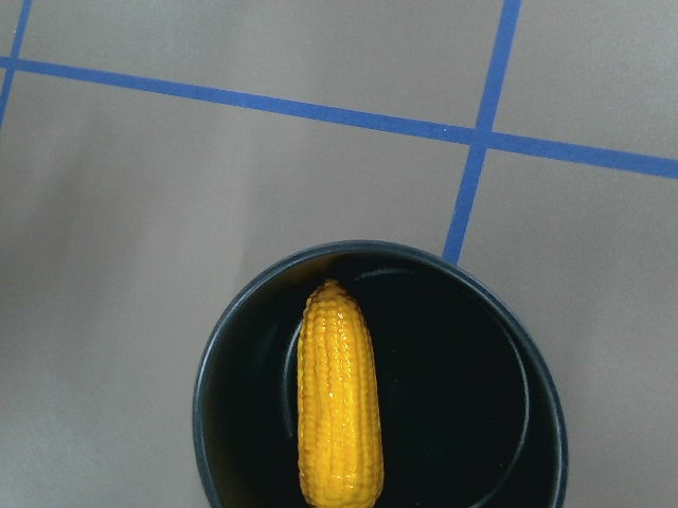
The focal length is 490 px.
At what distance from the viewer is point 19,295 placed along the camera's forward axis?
0.41 m

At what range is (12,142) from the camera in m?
0.42

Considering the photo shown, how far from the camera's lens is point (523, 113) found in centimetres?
28.9

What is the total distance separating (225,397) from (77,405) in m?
0.18

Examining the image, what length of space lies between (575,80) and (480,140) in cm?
6.1

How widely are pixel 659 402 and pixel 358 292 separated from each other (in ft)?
0.57

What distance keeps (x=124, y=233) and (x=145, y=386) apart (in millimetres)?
117

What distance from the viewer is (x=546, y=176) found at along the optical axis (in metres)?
0.28

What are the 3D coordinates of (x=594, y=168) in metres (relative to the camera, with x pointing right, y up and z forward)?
(0.144, 0.047, 0.275)

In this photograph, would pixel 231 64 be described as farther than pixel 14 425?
No

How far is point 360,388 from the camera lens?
0.919 feet

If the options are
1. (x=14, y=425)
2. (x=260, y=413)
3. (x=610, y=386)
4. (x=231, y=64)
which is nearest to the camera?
(x=610, y=386)

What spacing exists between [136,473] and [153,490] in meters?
0.02

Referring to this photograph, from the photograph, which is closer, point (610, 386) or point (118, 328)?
point (610, 386)

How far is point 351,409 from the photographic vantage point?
0.906 ft

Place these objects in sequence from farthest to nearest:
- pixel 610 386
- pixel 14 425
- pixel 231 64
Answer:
1. pixel 14 425
2. pixel 231 64
3. pixel 610 386

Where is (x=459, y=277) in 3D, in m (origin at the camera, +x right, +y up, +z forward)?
(0.052, -0.011, 0.211)

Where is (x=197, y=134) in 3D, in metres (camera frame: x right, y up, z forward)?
(-0.104, 0.086, 0.360)

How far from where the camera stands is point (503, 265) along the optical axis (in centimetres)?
28.8

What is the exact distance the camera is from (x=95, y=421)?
0.37 metres

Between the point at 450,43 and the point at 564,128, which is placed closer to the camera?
the point at 564,128

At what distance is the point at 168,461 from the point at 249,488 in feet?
0.36

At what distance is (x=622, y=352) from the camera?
266 mm
